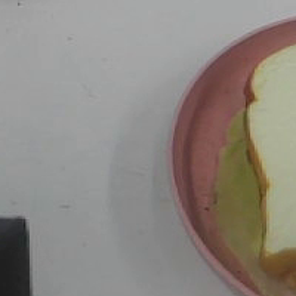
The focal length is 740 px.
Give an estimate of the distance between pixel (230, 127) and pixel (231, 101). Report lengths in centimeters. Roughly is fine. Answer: That's roughly 2 centimeters.
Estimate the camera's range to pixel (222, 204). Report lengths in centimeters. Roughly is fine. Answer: I'd say 40 centimeters.
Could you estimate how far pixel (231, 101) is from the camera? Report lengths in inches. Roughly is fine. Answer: About 17 inches from the camera.
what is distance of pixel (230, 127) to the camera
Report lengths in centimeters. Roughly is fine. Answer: Pixel (230, 127) sits about 43 centimeters away.
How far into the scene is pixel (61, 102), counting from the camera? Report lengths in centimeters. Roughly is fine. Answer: 48 centimeters from the camera.
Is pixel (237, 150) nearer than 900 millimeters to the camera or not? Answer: yes
